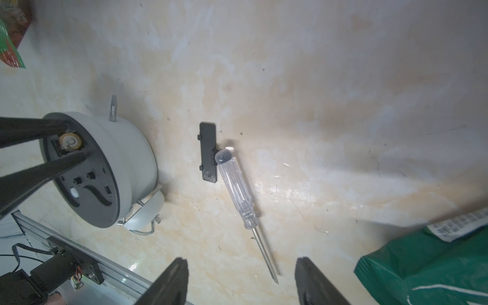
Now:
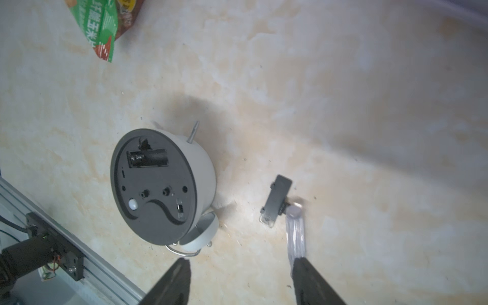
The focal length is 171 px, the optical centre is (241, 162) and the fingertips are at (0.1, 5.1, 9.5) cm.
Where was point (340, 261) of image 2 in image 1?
[288, 196]
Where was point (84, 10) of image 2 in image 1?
out of view
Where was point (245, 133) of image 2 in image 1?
[158, 90]
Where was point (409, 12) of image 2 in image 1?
out of view
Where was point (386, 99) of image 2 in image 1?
out of view
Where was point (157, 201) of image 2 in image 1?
[89, 186]
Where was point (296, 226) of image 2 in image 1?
[228, 171]
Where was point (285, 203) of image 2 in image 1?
[215, 151]
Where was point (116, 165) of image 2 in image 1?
[47, 157]
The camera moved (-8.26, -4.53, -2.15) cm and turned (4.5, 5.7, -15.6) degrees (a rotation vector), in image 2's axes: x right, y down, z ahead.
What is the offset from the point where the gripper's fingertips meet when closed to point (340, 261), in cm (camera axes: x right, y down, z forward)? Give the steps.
In image 1: (288, 196)
Lens distortion: small
With the camera's turn undone = (288, 196) rotated by (-4.5, -5.7, 15.6) degrees = (259, 218)
Disparity in x = 259 - 340 = -81 px
Pixels from centre = 259 - 241 = 18 px
Depth = (focal length × move right - pixels from centre × move ahead) / disparity = (171 × (-8.26) - 18 × (-2.15)) / (-81) = (-1412.46 - (-38.7)) / (-81) = -1373.76 / (-81) = 17.0 cm
Right of the camera ≈ 9.9 cm
Down from the camera ≈ 9.3 cm
From the fingertips = (right, down, depth) - fingertips = (9.9, 9.3, 17.0) - (0.1, 5.1, 9.5) = (9.8, 4.2, 7.5) cm
Between the fingers? no
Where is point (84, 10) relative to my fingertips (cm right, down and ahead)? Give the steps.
In image 1: out of view, so can't triangulate
Estimated depth ≈ 16.8 cm
Right of the camera ≈ -15.4 cm
Down from the camera ≈ -13.9 cm
From the fingertips = (right, down, depth) - fingertips = (-15.4, -13.9, 16.8) - (0.1, 5.1, 9.5) = (-15.5, -19.0, 7.3) cm
Between the fingers? no
